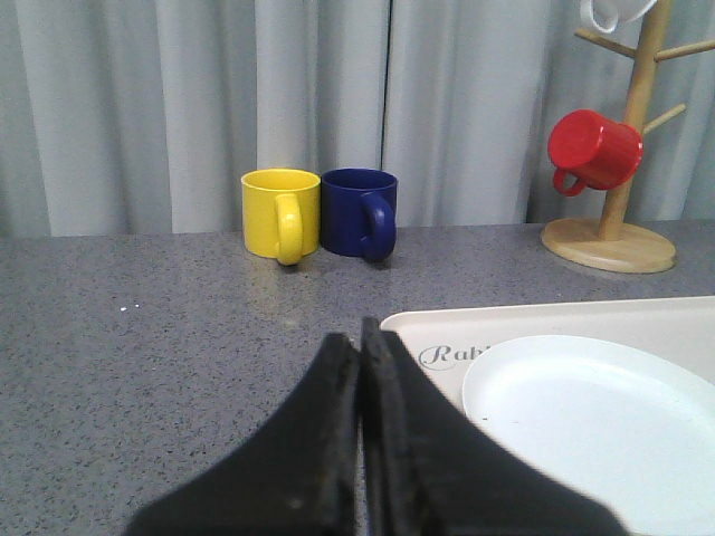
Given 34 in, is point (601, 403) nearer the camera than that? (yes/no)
yes
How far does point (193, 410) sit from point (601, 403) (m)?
0.286
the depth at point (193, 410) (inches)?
14.7
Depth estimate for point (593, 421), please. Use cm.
37.6
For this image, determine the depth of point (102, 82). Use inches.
24.3
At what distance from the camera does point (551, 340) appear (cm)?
43.6
